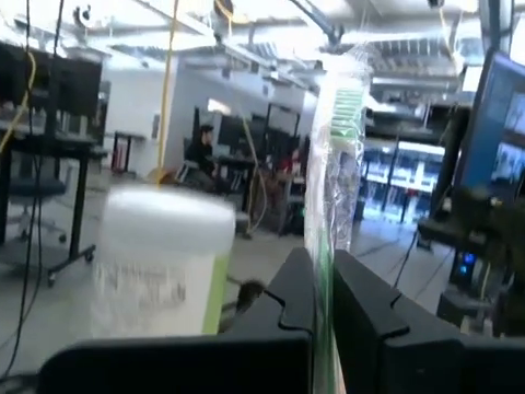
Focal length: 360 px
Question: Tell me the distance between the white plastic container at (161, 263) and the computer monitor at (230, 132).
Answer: They're about 459.5 centimetres apart.

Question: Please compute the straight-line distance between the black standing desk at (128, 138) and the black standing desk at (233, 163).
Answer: ~166.1 centimetres

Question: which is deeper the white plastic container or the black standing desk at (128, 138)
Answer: The more distant is the black standing desk.

